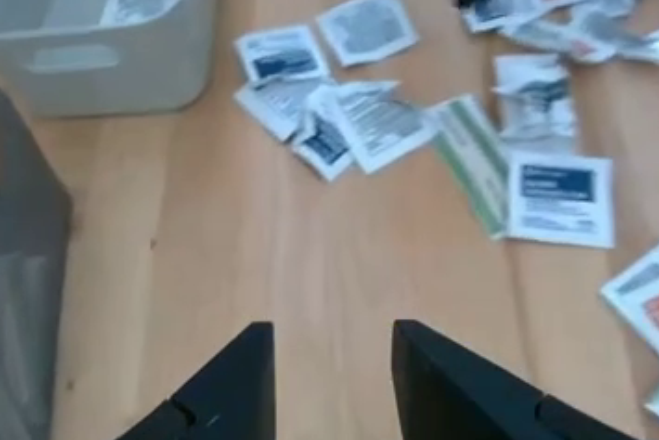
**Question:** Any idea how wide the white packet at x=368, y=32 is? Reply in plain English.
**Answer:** Approximately 0.053 meters.

